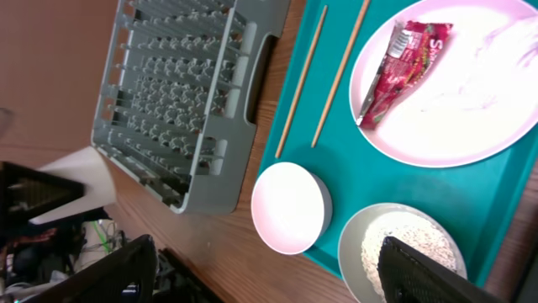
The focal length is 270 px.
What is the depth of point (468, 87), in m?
0.277
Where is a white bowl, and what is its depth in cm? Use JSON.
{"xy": [292, 203], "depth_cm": 38.5}
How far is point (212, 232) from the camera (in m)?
0.528
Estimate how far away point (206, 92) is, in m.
0.561
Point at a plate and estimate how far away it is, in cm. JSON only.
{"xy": [426, 138], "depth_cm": 29.7}
